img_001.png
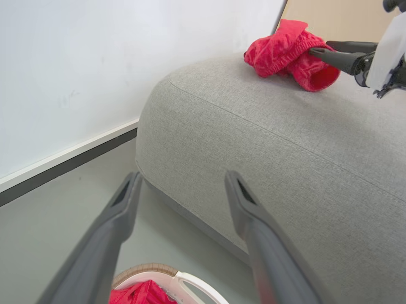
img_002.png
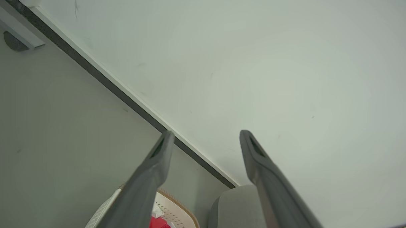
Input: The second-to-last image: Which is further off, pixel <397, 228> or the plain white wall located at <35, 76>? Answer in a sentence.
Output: That's the plain white wall located at <35, 76>.
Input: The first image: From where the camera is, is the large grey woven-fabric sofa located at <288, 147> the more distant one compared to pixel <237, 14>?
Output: No
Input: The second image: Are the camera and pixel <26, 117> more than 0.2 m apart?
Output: Yes
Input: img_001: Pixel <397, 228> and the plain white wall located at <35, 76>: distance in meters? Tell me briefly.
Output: About 0.638 m, straight-line.
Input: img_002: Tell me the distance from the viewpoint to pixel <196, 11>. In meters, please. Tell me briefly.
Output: Maybe 0.531 m.
